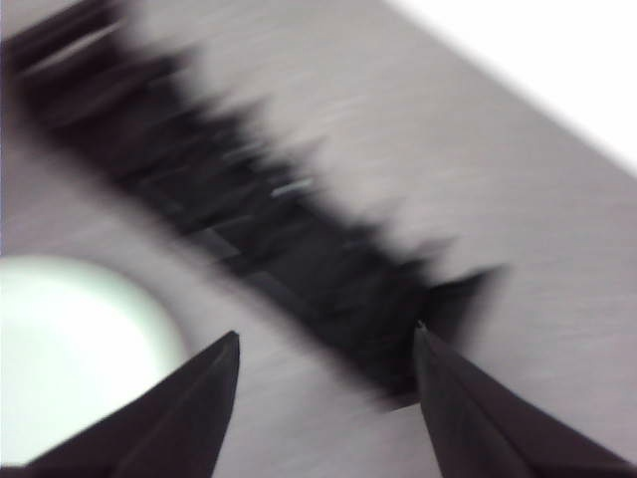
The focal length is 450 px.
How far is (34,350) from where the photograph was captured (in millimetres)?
313

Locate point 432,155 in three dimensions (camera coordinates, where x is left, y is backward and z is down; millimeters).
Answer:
(-121, -513, -93)

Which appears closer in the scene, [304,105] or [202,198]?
[202,198]

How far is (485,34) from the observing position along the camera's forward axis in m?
0.58

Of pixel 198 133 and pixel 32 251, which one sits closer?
pixel 32 251

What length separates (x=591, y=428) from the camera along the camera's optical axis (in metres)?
0.41

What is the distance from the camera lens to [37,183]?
14.35 inches

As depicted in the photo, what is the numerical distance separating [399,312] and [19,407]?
287mm

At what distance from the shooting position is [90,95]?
0.38 m

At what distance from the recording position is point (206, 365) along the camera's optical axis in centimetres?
9.9

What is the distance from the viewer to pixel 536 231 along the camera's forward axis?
50.6cm

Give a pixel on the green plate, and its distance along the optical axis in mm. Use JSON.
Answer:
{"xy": [81, 339], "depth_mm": 324}

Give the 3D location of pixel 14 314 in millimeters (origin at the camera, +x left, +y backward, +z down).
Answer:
(221, -319, 54)

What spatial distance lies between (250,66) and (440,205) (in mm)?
256

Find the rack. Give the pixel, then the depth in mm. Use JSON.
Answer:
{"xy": [270, 229], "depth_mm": 386}

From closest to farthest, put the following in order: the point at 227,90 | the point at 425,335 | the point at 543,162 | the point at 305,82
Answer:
1. the point at 425,335
2. the point at 227,90
3. the point at 305,82
4. the point at 543,162

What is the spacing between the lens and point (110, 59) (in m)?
0.39

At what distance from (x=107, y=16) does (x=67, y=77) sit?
0.203ft

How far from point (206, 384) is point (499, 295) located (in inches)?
16.09
